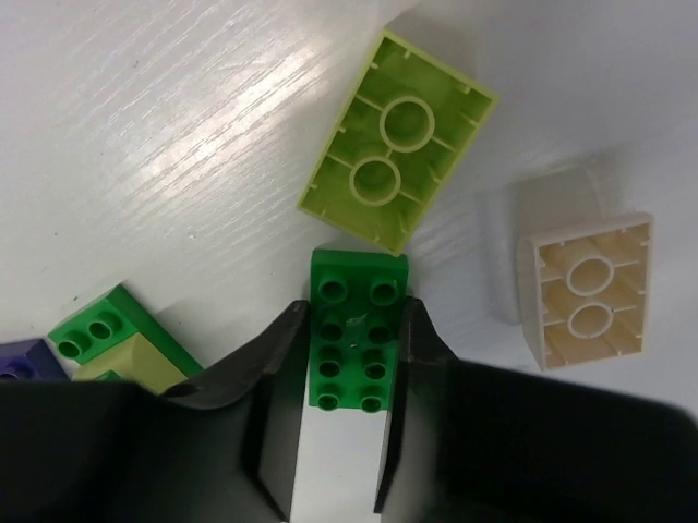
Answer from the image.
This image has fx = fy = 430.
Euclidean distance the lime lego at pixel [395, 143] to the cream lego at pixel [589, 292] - 7cm
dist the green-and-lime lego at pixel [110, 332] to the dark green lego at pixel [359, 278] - 9cm
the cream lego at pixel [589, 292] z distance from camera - 12cm
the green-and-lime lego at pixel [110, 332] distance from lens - 15cm
